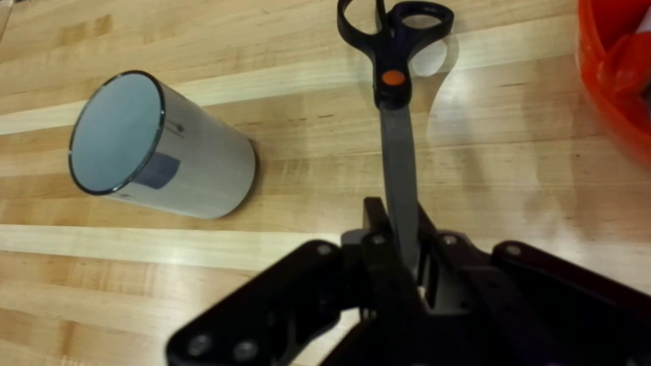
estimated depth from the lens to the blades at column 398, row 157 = 6 inches
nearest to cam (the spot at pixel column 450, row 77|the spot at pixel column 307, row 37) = the spot at pixel column 450, row 77
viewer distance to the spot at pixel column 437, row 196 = 9 inches
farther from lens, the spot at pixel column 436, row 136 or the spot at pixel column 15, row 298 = the spot at pixel column 15, row 298
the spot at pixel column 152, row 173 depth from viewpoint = 8 inches
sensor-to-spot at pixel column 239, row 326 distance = 3 inches
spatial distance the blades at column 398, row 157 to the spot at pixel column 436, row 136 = 4 inches
